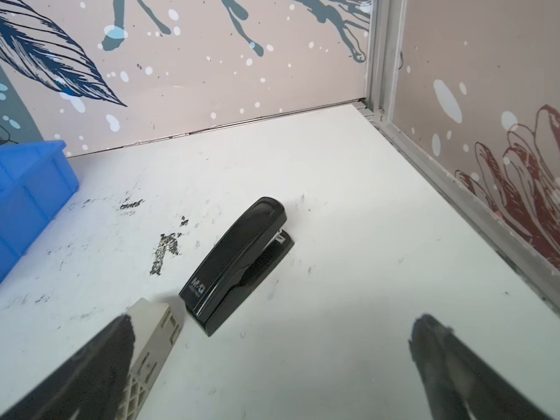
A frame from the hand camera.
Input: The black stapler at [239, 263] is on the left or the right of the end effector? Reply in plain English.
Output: Compared with the jaws, the black stapler at [239, 263] is off to the left.
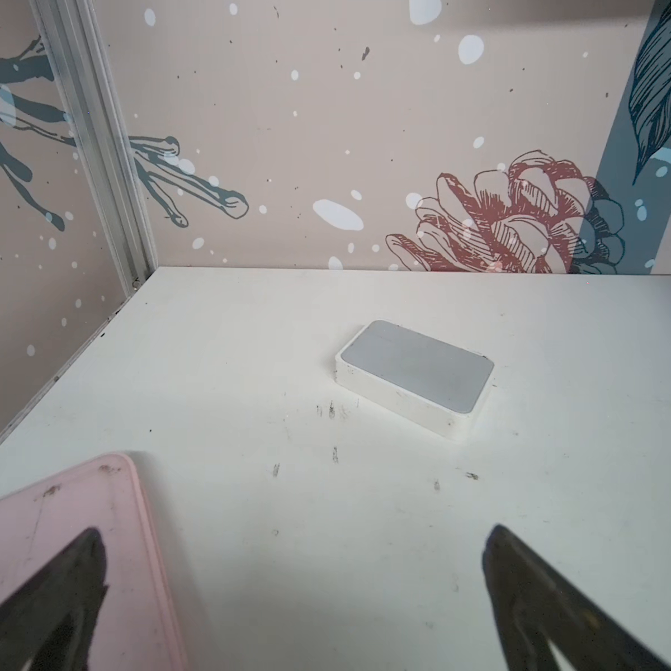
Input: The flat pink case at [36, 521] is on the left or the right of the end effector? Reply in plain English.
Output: Compared with the jaws, the flat pink case at [36, 521] is off to the left.
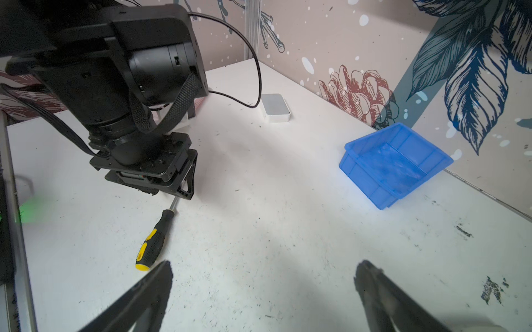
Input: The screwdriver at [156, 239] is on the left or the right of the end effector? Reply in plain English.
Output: Compared with the jaws, the screwdriver at [156, 239] is off to the left.
